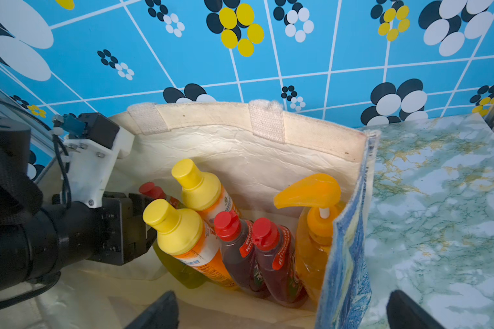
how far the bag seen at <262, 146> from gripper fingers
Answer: 0.166 metres
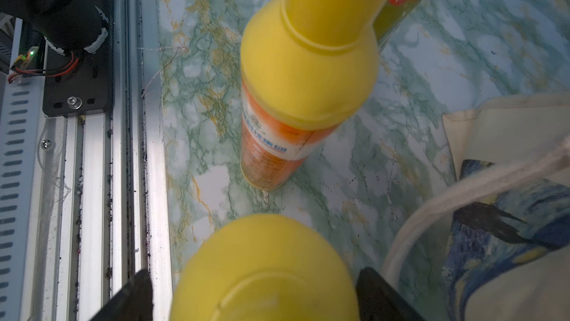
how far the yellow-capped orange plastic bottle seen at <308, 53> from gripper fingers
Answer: 0.079 metres
